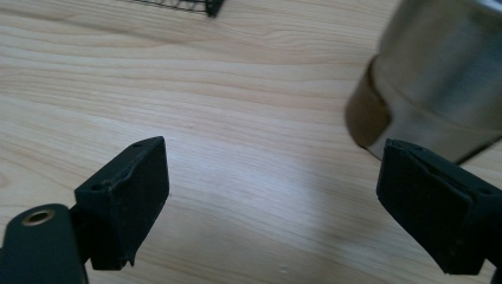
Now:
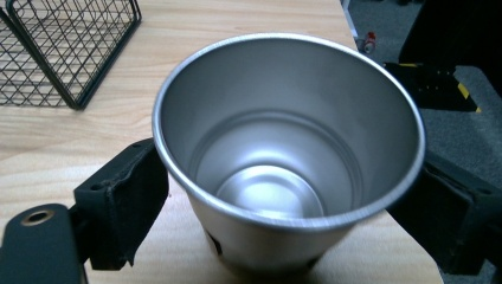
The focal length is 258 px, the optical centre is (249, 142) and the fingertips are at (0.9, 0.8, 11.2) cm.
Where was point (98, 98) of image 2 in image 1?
[227, 10]
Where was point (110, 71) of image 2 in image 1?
out of view
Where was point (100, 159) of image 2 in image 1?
[239, 59]
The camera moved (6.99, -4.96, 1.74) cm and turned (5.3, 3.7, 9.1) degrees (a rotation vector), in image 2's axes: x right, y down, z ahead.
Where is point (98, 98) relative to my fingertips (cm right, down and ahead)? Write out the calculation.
Match in image 1: (227, 10)
Lens distortion: small
Corrected for the turn = (227, 10) rotated by (-5.3, -3.7, -9.1) degrees = (193, 44)
Parallax in x = 193 − 98 = 95 px
Pixels from centre = 193 − 249 = -56 px
Depth = (focal length × move right − pixels from centre × move ahead) / parallax = (258 × 6.99 − (-56) × 1.74) / 95 = (1803.42 − (-97.44)) / 95 = 1900.86 / 95 = 20.0 cm
Right of the camera = (x − centre x) × depth / focal length = (98 − 249) × 20.0 / 258 = -11.7 cm
Down from the camera = (y − centre y) × depth / focal length = (98 − 142) × 20.0 / 258 = -3.4 cm
From the fingertips = (right, down, depth) − fingertips = (-11.7, -3.4, 20.0) − (0.9, 0.8, 11.2) = (-12.6, -4.2, 8.8) cm
Is that point where the fingertips would close? no
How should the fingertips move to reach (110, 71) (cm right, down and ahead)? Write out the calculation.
Match in image 1: out of view, so can't triangulate
Depth by eye ≈ 22.1 cm
Right of the camera ≈ -12.0 cm
Down from the camera ≈ -6.2 cm
From the fingertips = (right, down, depth) − fingertips = (-12.0, -6.2, 22.1) − (0.9, 0.8, 11.2) = (-12.9, -7.0, 10.9) cm
Is that point where the fingertips would close? no
